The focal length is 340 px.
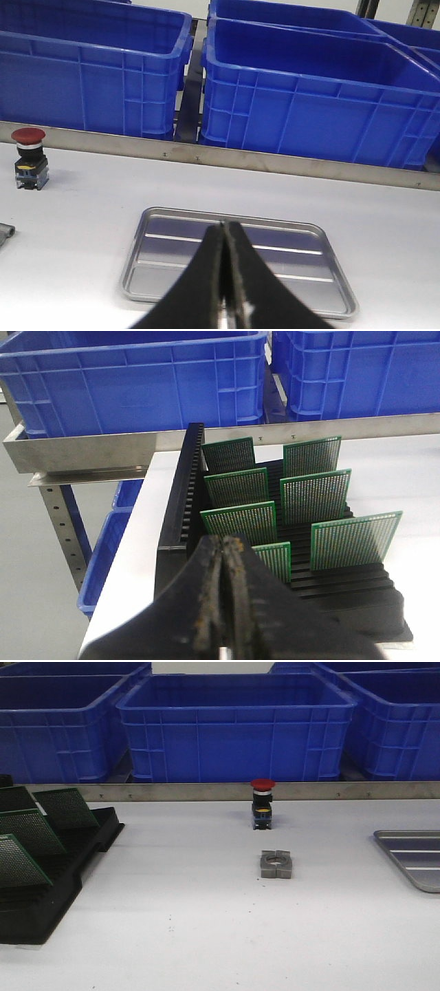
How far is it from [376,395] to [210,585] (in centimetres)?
55.9

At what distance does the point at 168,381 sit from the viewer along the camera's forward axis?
52.7 cm

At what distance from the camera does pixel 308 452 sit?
0.37 metres

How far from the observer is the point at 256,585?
0.277ft

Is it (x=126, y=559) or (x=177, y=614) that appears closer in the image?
(x=177, y=614)

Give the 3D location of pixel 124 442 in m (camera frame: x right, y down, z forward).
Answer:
(-0.165, -0.065, 0.582)

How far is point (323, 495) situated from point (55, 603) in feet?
3.91

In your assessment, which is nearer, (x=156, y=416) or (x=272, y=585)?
(x=272, y=585)

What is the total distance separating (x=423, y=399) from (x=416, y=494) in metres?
0.22

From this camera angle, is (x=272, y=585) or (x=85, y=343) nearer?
(x=272, y=585)

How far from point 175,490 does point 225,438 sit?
0.31 metres

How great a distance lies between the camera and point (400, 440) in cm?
56.7

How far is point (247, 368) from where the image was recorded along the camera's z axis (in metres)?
0.52

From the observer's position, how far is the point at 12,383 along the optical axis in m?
0.52

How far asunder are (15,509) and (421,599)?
6.266 feet

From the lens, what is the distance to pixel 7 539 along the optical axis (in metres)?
1.54

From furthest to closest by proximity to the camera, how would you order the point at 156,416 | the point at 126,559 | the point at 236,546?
the point at 156,416
the point at 126,559
the point at 236,546

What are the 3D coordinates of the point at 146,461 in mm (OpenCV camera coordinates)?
(-133, -34, 606)

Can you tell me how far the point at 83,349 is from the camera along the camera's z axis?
0.49 m

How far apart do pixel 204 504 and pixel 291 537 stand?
0.09 meters

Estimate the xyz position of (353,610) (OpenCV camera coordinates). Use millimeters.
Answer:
(99, 98, 253)

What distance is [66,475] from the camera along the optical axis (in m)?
0.63

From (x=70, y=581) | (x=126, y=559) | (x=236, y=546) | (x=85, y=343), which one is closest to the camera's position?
(x=236, y=546)
